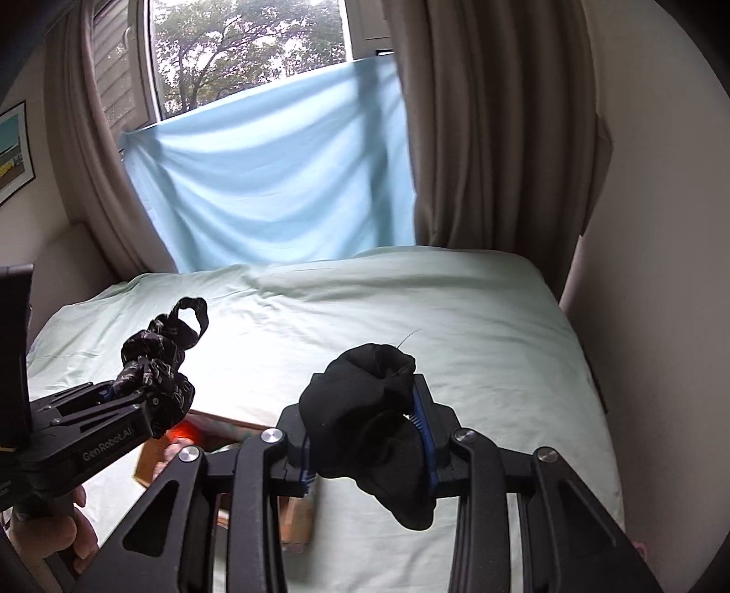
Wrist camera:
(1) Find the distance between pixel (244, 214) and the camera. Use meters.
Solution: It's roughly 0.975 meters from the lens.
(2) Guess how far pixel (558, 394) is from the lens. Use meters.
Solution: 0.404 meters, roughly.
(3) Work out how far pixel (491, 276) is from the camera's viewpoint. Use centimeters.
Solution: Close to 62.4 centimeters.
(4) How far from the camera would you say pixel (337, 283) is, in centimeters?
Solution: 69.0 centimeters or so.
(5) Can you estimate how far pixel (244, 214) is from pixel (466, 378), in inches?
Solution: approx 38.0 inches
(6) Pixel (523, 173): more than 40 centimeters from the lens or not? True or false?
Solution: True
